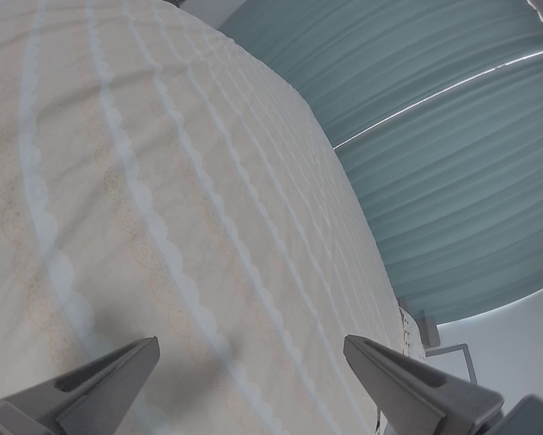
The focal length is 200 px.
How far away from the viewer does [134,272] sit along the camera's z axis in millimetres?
115

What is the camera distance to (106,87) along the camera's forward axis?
14.5 cm

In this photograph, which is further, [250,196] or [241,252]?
[250,196]

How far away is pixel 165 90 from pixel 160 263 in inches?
8.53

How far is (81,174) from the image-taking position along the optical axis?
108mm

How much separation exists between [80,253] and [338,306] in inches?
15.51

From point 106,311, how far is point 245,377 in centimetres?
13.0

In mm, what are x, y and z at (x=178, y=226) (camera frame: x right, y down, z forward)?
(-79, 7, 160)

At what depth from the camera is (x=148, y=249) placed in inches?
5.15

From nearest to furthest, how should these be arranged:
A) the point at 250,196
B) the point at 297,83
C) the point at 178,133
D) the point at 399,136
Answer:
the point at 178,133 < the point at 250,196 < the point at 399,136 < the point at 297,83

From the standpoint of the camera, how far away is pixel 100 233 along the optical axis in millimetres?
106

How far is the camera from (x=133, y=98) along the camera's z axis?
170mm

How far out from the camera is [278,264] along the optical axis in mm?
254

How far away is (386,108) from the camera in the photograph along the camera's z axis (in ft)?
4.098

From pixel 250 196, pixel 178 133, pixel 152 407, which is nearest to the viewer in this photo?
pixel 152 407

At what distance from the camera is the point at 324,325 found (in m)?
0.288

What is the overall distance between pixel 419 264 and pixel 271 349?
1684 mm

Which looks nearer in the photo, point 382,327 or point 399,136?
point 382,327

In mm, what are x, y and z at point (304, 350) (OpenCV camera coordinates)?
(46, 170, 227)

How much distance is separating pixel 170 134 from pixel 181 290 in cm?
16.1

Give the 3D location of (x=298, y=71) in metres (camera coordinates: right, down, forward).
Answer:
(0.235, -1.156, 1.443)

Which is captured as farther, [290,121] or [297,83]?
[297,83]

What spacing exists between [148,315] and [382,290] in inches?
38.64
